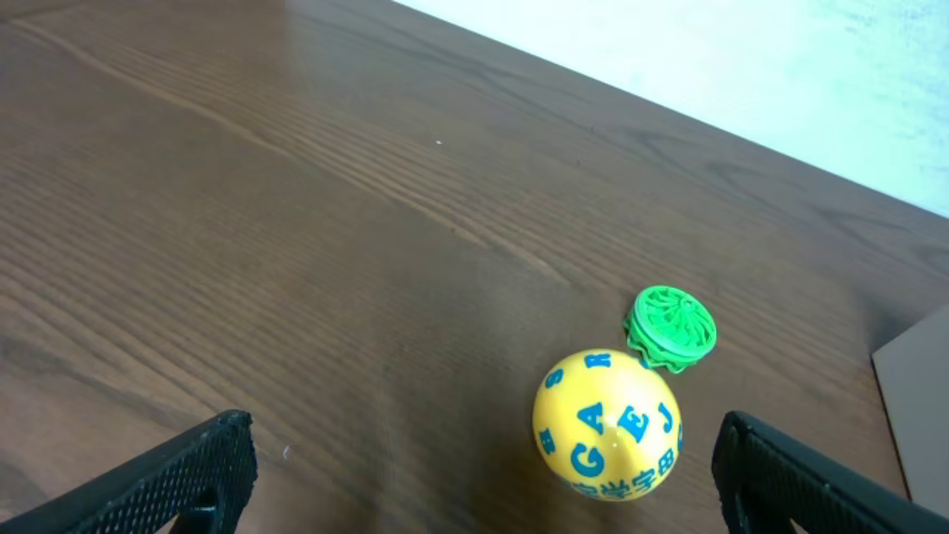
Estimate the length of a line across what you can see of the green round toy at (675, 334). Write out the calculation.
True size ≈ 4.9 cm
Edge pixels: (636, 298), (700, 357)
Size in pixels = √((700 − 636)² + (357 − 298)²) = 87 px
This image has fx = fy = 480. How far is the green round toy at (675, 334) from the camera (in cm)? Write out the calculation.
Depth = focal length × true size ÷ size in pixels = 480 × 4.9 ÷ 87 = 27.0 cm
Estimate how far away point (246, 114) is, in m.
0.380
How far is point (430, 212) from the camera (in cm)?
34.5
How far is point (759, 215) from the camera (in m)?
0.439
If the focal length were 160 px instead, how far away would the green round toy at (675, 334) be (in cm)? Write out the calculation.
Depth = focal length × true size ÷ size in pixels = 160 × 4.9 ÷ 87 = 9.0 cm
